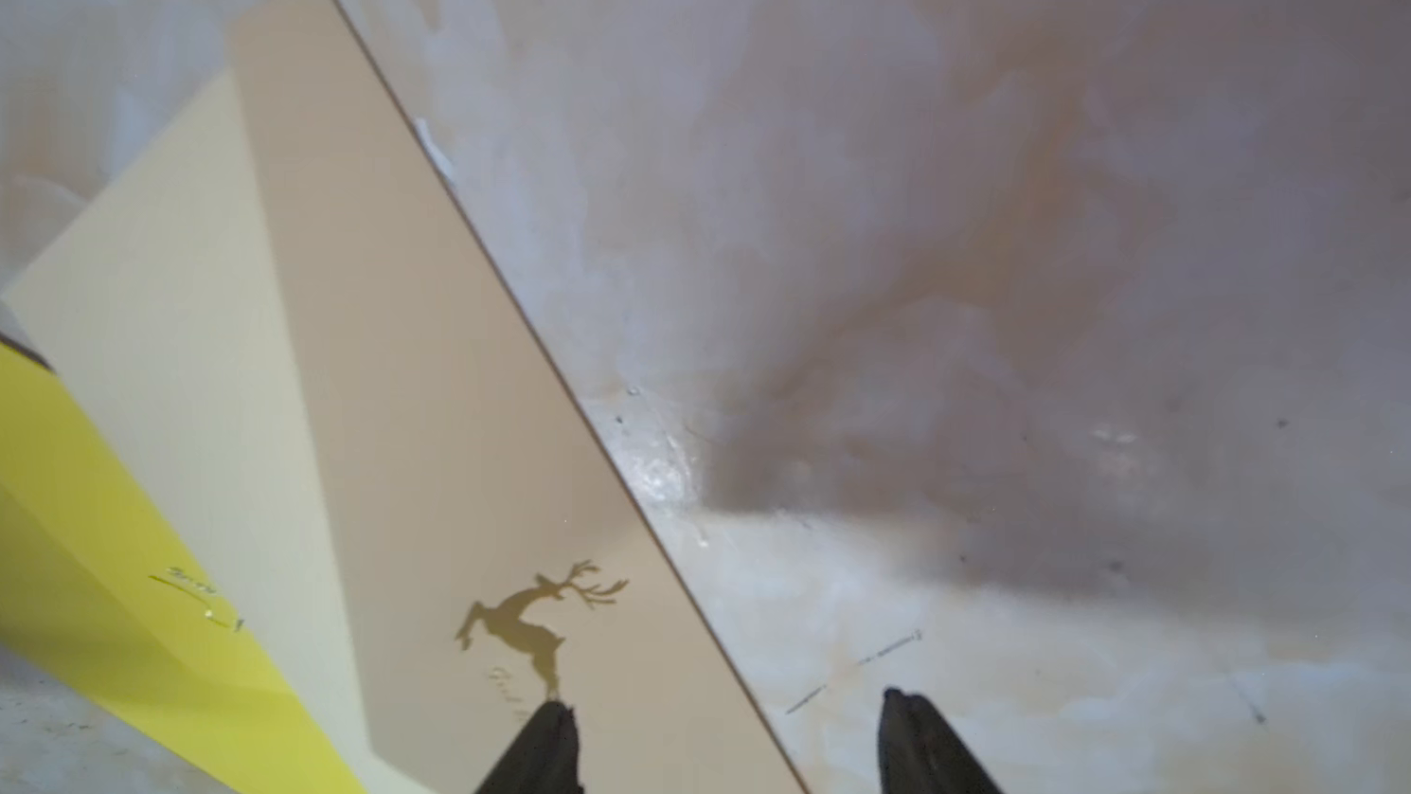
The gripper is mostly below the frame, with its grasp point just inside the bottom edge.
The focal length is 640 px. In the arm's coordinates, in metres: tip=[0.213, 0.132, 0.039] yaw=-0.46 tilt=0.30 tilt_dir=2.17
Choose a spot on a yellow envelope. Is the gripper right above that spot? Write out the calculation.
Yellow envelope: pixel (56, 560)
Where the gripper would land: (779, 595)
Offset right in the image: about -0.207 m
Offset up in the image: about -0.028 m (measured in the arm's xy plane; from this camera angle, the point appears above the landing spot)
Image right, in the arm's axes = (cos(yaw), sin(yaw)) = (cos(-0.46), sin(-0.46)) = (0.896, -0.444)
Image up, in the arm's axes = (-sin(yaw), cos(yaw)) = (0.444, 0.896)
Move = offset right * image right + offset up * image up = -0.207 * (0.896, -0.444) + (-0.028) * (0.444, 0.896) = (-0.198, 0.067) m
New position = tip + move = (0.213, 0.132) + (-0.198, 0.067) = (0.015, 0.199) m
Length of the move = sqrt((-0.198)^2 + 0.067^2) = 0.209 m
Lined up (within 0.02 m)? 0.209 >= 0.02, so no
